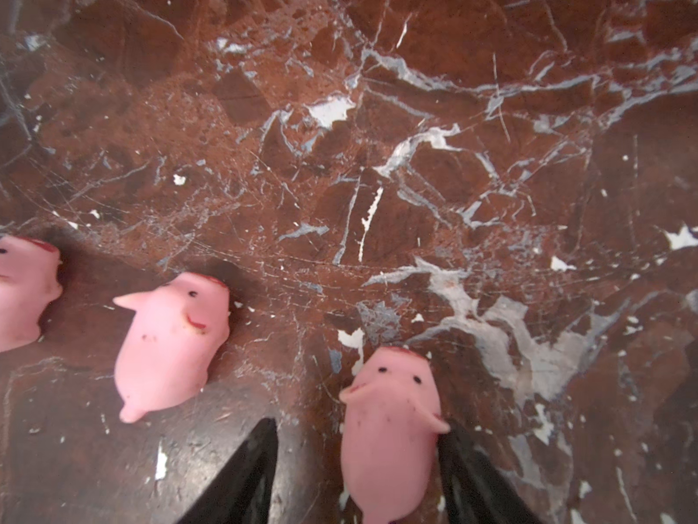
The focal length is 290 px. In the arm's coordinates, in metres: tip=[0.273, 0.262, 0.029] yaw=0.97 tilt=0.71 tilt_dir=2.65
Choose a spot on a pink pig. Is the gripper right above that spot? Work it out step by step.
Pink pig: at (395, 422)
Spot straight below the gripper: (356, 432)
Offset right in the picture ≈ 0.012 m
Offset up in the picture ≈ 0.005 m
Picture right, in the arm's axes = (cos(yaw), sin(yaw)) = (cos(0.97), sin(0.97)) = (0.565, 0.825)
Picture up, in the arm's axes = (-sin(yaw), cos(yaw)) = (-0.825, 0.565)
Move = offset right * picture right + offset up * picture up = 0.012 * (0.565, 0.825) + 0.005 * (-0.825, 0.565) = (0.003, 0.013) m
Goal = tip + move = (0.273, 0.262) + (0.003, 0.013) = (0.276, 0.275) m
Length of the move = sqrt(0.003^2 + 0.013^2) = 0.013 m
Lined up (within 0.02 m)? 0.013 < 0.02, so yes
